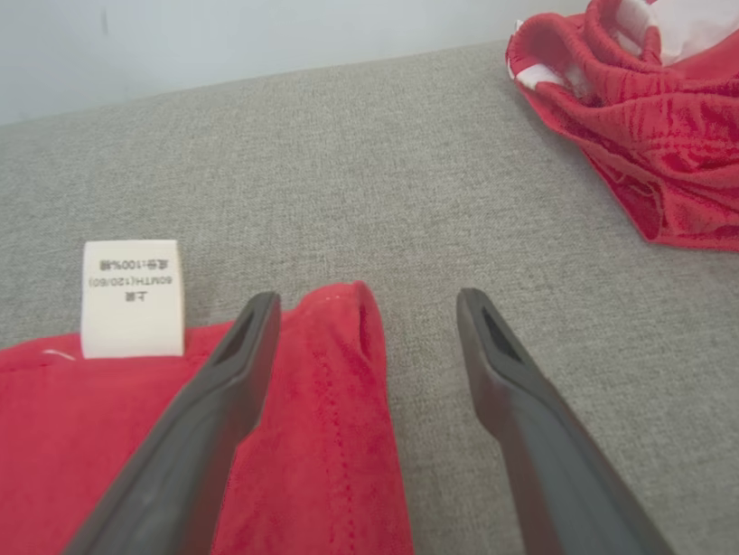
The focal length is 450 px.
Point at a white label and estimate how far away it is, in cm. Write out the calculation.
Location: (133, 277)
Edges: (132, 240), (132, 356)
Apparent size = 356 − 240 = 116 px
Physical size ≈ 3.3 cm
Depth = focal length × physical size / apparent size = 450 × 3.3 / 116 = 12.8 cm
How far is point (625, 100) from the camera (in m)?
0.146
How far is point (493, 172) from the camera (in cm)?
18.0
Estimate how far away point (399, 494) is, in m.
0.103
